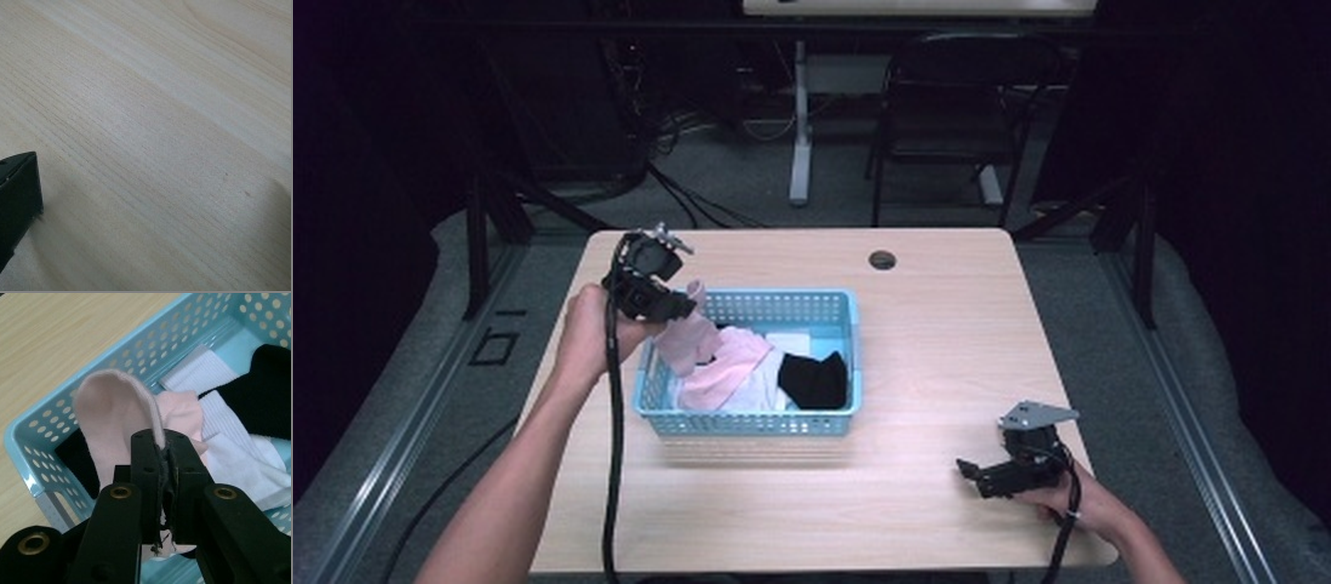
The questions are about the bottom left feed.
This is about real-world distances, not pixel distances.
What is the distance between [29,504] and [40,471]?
88 mm

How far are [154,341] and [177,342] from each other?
0.043 meters

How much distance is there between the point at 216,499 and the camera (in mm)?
71

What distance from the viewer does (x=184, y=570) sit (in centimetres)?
25.7

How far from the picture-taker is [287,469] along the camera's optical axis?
0.900 ft

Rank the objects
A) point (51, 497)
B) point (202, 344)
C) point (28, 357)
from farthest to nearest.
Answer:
point (28, 357) > point (202, 344) > point (51, 497)

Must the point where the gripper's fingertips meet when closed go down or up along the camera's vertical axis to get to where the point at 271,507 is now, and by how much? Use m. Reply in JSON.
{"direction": "down", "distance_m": 0.055}

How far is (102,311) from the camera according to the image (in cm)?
33.9

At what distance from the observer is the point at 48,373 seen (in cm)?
32.1

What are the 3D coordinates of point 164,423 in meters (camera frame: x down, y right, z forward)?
(-0.015, 0.018, 0.262)

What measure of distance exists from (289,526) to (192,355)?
0.198 metres

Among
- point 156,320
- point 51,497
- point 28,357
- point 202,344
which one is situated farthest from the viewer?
point 28,357

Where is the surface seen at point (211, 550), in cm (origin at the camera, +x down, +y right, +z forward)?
(3.1, 1.8, 7.2)

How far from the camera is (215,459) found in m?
0.256

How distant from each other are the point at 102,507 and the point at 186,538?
1.26 inches

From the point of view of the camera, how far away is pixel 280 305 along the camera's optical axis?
0.263m

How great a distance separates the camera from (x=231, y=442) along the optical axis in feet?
0.833

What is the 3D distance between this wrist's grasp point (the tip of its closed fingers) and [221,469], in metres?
0.157

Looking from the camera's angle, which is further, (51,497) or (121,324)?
(121,324)

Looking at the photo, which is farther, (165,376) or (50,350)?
(50,350)

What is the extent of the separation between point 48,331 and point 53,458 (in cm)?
17.5

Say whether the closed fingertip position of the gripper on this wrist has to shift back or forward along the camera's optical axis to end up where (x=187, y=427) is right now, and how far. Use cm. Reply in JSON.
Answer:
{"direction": "forward", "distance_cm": 14.6}

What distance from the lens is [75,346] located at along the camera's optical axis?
32.8 cm

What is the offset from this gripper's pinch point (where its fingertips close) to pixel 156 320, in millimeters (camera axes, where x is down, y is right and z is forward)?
(-114, 4, 122)

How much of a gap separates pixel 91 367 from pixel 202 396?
120 millimetres

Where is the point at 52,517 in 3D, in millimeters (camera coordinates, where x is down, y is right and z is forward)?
(60, -71, 196)

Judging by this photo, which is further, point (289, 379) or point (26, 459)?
point (289, 379)
